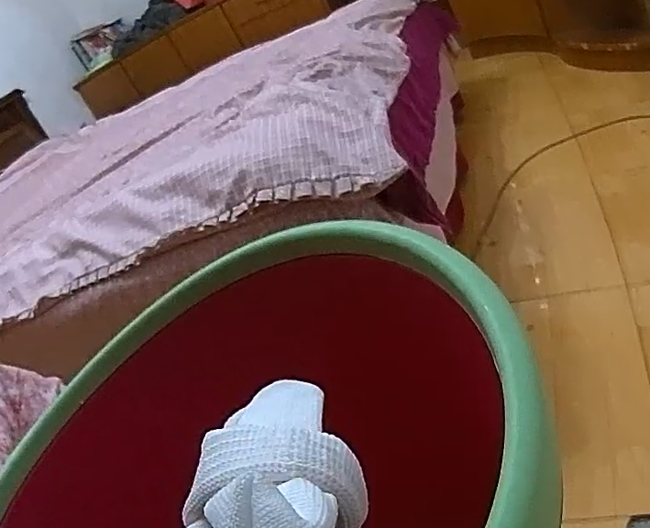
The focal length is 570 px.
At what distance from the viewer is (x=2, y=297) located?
98.8cm

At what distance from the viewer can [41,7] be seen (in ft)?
10.54

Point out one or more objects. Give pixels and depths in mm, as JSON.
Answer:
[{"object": "knotted white sock", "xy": [280, 493], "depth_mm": 100}]

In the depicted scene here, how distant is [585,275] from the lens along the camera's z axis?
1084 millimetres

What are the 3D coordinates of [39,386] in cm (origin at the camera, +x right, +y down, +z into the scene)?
(-26.2, 10.3, 46.7)

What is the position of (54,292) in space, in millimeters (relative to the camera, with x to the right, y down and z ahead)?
(-454, 33, 886)

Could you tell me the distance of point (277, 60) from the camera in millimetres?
1411

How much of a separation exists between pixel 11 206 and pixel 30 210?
368mm

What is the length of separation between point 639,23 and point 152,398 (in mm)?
2389

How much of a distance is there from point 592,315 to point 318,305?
0.88 m

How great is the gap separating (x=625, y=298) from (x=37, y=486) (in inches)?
40.85

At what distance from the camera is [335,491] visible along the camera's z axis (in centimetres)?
10.6

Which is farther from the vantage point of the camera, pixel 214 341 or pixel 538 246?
pixel 538 246

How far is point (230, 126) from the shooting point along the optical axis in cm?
87.1

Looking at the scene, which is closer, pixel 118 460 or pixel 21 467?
pixel 21 467

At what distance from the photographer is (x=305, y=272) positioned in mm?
265

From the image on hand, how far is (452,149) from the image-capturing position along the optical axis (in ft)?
4.69

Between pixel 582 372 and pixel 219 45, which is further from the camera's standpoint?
pixel 219 45
